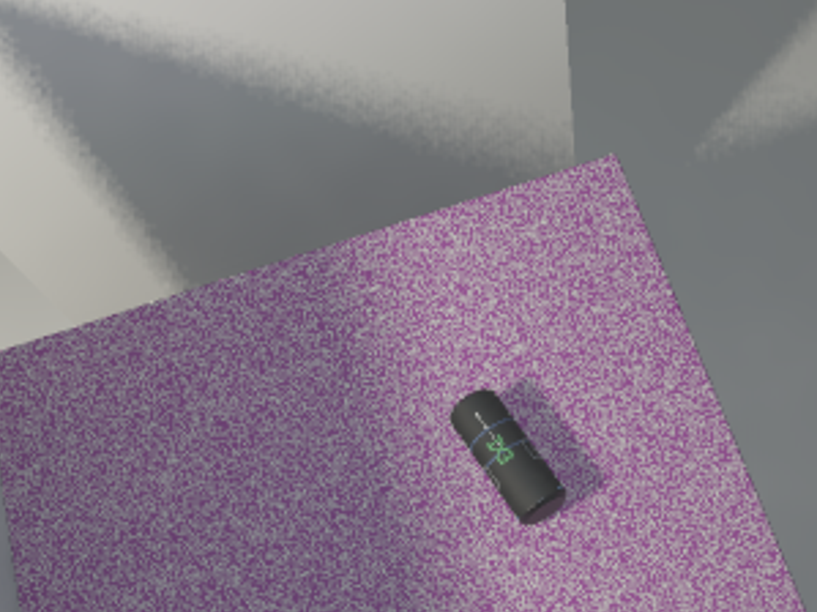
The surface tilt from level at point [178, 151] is 90 degrees.
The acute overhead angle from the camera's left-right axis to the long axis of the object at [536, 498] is 58 degrees.
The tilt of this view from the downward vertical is 28 degrees.
